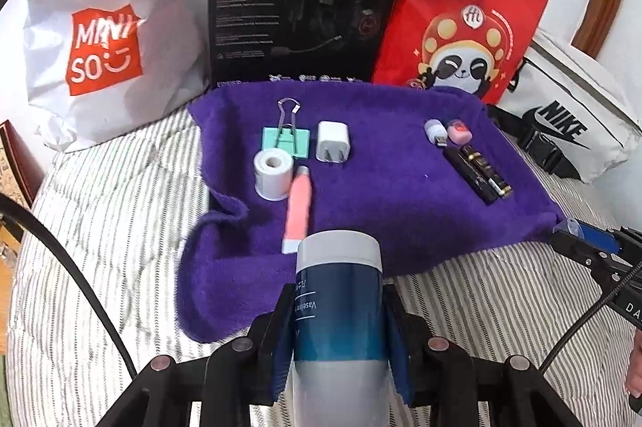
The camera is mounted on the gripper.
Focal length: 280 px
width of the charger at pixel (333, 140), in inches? 1.2 in.
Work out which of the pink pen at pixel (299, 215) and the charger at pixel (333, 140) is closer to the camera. The pink pen.
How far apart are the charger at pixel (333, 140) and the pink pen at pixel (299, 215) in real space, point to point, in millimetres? 79 mm.
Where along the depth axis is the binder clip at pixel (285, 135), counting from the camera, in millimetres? 237 mm.
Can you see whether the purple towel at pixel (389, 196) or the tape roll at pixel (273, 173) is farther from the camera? The purple towel.
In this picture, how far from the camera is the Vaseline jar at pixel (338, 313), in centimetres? 9.1 cm.
